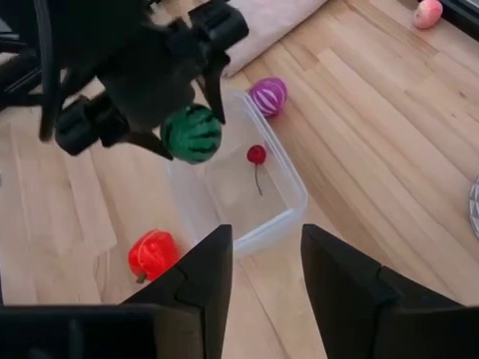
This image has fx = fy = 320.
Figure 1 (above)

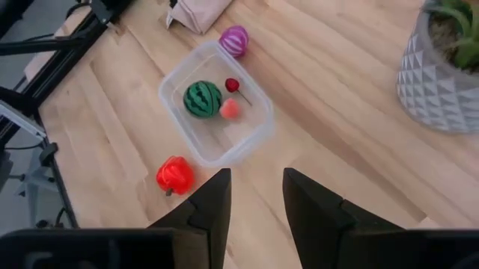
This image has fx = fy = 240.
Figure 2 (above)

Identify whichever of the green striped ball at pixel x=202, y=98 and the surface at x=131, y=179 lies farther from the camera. surface at x=131, y=179
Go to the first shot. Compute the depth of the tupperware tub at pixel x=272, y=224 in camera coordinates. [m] 0.378
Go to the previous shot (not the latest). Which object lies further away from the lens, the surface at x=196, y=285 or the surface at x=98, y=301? surface at x=98, y=301
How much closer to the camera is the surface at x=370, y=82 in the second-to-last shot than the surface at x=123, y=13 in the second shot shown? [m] 0.187
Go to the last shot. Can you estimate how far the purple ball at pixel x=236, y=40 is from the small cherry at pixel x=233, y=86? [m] 0.074
